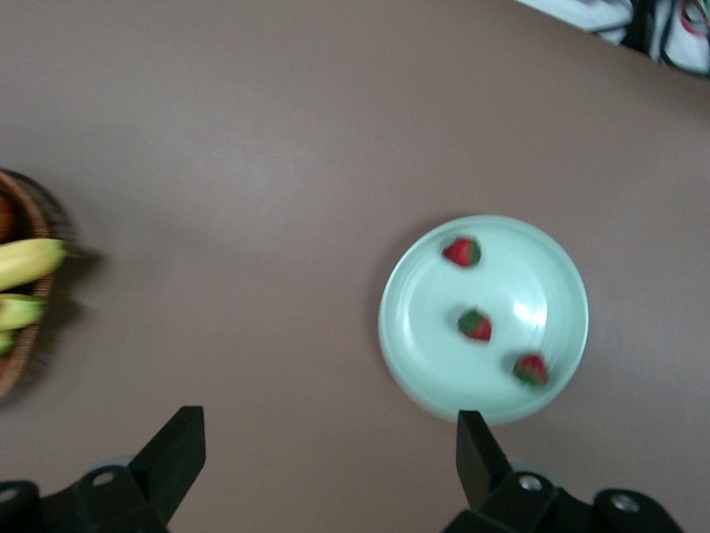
Range to point [100, 518]? Reply in plain English.
=> The camera depth at point [100, 518] is 8.7 centimetres.
Give me the depth of point [327, 401]. Reply in plain English.
=> Point [327, 401] has a depth from the camera of 45.4 centimetres.
What depth would a depth sensor at the camera report for point [690, 89]? Reply in plain English.
=> In this image, the depth of point [690, 89] is roughly 41.3 centimetres.
From this vantage point, how far off is point [39, 78]? Reply in plain English.
=> The distance between the lens and point [39, 78] is 45.8 centimetres.
